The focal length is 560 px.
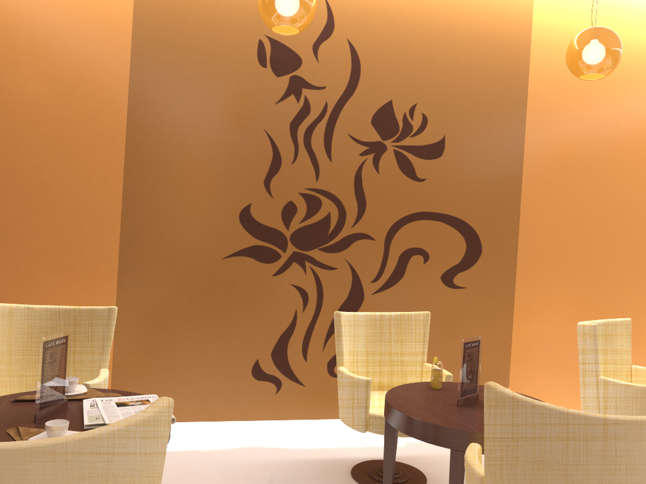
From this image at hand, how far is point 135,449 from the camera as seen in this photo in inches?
54.5

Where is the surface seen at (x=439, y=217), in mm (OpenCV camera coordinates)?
(923, -198, 4436)

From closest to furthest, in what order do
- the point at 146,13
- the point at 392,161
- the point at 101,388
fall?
the point at 101,388 < the point at 146,13 < the point at 392,161

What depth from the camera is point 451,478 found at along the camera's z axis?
8.03ft

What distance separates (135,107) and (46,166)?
2.33ft

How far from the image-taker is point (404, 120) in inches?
171

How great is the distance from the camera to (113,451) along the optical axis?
4.37ft

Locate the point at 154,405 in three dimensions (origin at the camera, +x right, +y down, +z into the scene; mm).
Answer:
(-442, 429, 1466)

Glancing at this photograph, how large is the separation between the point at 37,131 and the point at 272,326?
209 cm

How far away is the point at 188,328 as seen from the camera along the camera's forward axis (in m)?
3.99

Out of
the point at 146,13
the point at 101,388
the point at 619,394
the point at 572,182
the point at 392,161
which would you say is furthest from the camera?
the point at 572,182

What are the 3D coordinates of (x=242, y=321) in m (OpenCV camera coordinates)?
(-0.59, 0.58, 4.08)

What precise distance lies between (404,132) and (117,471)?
350cm

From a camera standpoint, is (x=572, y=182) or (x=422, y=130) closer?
(x=422, y=130)

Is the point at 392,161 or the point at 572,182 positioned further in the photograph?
the point at 572,182

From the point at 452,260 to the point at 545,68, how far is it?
1.79m

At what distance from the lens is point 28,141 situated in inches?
146

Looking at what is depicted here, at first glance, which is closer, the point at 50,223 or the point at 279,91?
the point at 50,223

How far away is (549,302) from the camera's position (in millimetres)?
4694

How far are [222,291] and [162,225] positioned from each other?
2.06 feet

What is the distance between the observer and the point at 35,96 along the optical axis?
12.2ft

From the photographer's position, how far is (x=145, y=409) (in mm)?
1444

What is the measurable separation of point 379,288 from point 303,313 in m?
0.62
